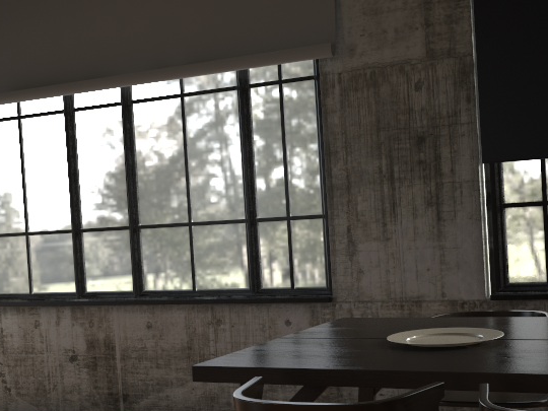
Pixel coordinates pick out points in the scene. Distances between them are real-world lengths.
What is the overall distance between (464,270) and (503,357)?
2643mm

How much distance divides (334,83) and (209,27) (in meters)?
1.14

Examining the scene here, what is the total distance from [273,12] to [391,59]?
100 centimetres

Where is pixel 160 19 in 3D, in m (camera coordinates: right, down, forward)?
(-0.89, -1.47, 7.20)

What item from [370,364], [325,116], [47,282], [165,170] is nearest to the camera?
[370,364]

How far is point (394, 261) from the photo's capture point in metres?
6.36

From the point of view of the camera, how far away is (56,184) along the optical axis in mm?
7906

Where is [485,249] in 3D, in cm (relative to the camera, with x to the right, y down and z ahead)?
(145, 30, 611)

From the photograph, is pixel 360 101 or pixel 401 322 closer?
pixel 401 322

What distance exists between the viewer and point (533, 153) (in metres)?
5.92

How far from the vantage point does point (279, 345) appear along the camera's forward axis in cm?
425

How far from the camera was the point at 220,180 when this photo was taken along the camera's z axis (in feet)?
23.4

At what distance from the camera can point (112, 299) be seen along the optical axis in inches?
297

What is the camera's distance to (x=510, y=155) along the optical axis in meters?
5.99

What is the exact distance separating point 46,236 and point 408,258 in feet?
11.1

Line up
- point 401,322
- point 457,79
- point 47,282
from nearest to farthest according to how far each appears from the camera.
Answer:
1. point 401,322
2. point 457,79
3. point 47,282

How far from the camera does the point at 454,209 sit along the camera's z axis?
20.2 ft

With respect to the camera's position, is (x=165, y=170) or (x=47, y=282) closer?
(x=165, y=170)

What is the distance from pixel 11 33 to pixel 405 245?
3996mm

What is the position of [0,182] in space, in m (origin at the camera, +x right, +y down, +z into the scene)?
(-2.47, -0.21, 8.20)

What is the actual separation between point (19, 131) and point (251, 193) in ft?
7.91

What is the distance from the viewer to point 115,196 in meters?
7.61
